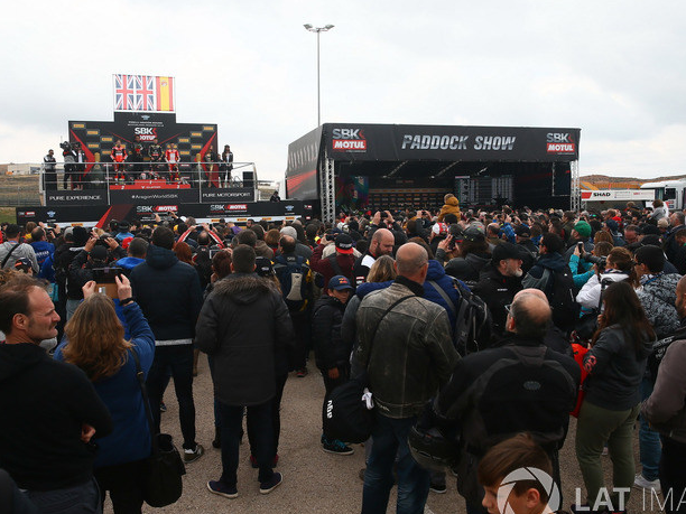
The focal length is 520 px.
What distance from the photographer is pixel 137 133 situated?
20.0 meters

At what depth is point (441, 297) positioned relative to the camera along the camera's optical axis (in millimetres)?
3665

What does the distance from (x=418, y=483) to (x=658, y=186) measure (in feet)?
130

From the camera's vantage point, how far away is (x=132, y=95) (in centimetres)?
2251

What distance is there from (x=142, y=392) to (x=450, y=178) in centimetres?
2534

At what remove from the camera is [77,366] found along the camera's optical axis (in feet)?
7.68

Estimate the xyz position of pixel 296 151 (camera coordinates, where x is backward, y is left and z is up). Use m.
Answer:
(-23.28, 2.14, 4.79)

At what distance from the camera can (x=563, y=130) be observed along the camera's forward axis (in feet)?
65.1

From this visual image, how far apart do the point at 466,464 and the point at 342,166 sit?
70.2ft

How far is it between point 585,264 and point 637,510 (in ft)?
9.90

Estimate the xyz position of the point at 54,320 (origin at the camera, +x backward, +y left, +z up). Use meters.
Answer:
(-2.25, 1.29, -0.29)

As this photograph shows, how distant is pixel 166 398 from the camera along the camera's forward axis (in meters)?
5.99

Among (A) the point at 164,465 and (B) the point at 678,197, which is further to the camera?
(B) the point at 678,197

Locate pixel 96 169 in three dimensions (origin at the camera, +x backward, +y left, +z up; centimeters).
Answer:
(-1870, 914, 325)

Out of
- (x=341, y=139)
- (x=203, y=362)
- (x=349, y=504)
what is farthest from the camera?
(x=341, y=139)

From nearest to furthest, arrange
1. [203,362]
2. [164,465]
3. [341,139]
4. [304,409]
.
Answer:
[164,465] < [304,409] < [203,362] < [341,139]

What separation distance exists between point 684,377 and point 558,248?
217 cm

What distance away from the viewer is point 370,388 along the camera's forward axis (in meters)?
3.20

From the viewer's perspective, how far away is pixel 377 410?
3177 millimetres

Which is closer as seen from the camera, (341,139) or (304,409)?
(304,409)

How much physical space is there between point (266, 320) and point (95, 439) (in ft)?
5.11

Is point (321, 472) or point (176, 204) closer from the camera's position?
point (321, 472)

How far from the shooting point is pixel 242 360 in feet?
12.4
